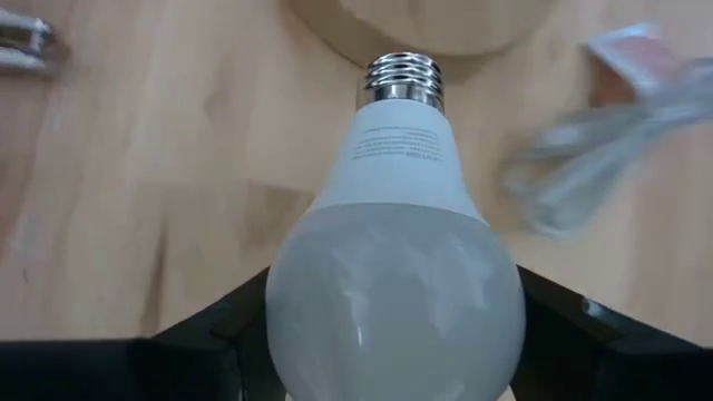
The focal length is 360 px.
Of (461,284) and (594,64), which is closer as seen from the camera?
(461,284)

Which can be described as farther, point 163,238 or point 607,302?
point 607,302

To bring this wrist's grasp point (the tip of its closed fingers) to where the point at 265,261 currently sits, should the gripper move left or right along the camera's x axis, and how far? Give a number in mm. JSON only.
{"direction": "left", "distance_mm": 51}

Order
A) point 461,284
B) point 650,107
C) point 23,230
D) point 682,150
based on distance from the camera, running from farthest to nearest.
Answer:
point 682,150 > point 650,107 > point 23,230 > point 461,284

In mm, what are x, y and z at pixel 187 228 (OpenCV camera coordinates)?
(-72, 11, 150)

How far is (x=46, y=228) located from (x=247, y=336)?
0.127m

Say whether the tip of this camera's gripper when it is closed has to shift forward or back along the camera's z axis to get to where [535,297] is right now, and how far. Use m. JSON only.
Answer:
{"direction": "back", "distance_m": 0.034}

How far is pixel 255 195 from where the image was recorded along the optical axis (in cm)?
15.8

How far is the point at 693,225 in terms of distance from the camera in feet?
0.734

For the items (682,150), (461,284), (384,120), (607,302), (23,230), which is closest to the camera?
(461,284)

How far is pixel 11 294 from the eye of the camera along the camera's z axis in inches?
5.27

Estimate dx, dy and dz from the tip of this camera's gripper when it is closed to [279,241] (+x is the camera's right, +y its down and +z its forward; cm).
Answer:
(-4.6, -0.1, 5.1)

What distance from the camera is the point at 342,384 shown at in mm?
65

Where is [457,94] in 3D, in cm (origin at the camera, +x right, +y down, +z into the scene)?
(5.1, -5.5, 18.5)

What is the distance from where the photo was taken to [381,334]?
64 mm

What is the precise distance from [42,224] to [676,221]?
12.93 inches

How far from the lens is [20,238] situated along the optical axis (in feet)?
0.443

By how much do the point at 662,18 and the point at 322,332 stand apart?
289mm

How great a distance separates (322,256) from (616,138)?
0.557ft

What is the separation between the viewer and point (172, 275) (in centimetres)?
14.8

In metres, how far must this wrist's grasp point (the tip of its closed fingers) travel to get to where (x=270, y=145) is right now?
0.084

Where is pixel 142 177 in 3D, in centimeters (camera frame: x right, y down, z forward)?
(-8.9, -1.0, 14.6)

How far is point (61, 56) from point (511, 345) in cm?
18.4

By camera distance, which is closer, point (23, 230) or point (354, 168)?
point (354, 168)

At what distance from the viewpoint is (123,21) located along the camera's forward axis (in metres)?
0.147

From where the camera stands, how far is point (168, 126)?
0.150 metres

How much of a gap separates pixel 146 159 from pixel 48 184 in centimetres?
3.6
